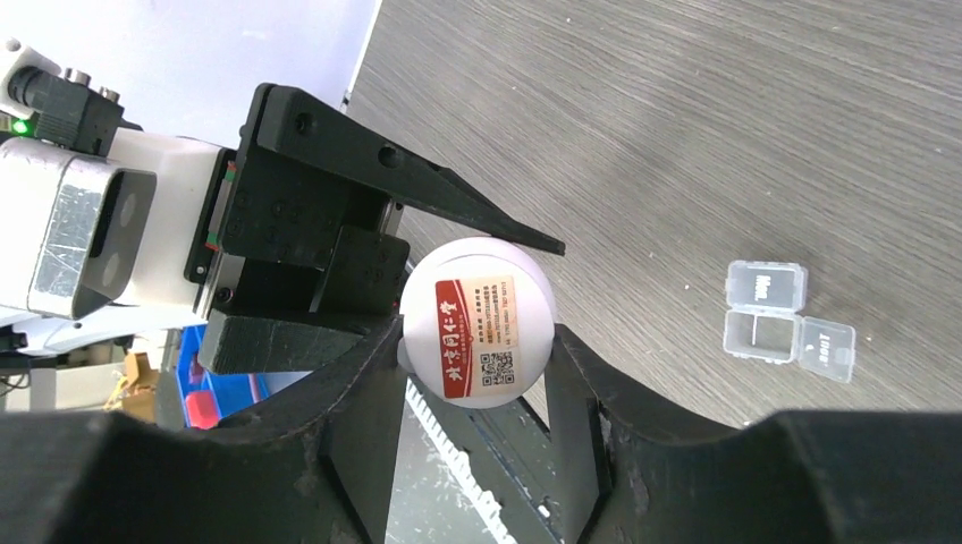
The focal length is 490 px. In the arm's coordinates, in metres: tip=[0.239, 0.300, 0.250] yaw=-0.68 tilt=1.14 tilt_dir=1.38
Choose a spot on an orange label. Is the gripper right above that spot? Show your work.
Orange label: at (475, 300)
Spot straight below the gripper: (735, 313)
Gap right in the image ≈ 0.019 m (measured parallel to the ground, though from here the point appears left of the landing spot)
Gap up in the image ≈ 0.009 m
Image right, in the arm's axes = (cos(yaw), sin(yaw)) = (cos(-0.68), sin(-0.68)) = (0.778, -0.629)
Image up, in the arm's axes = (-sin(yaw), cos(yaw)) = (0.629, 0.778)
Move = gap right × image right + gap up × image up = 0.019 × (0.778, -0.629) + 0.009 × (0.629, 0.778) = (0.020, -0.005) m
Target = tip + move = (0.239, 0.300) + (0.020, -0.005) = (0.259, 0.295) m
Distance to move = √(0.020² + (-0.005)²) = 0.021 m
Lined up (within 0.02 m)? 0.021 ≥ 0.02, so no
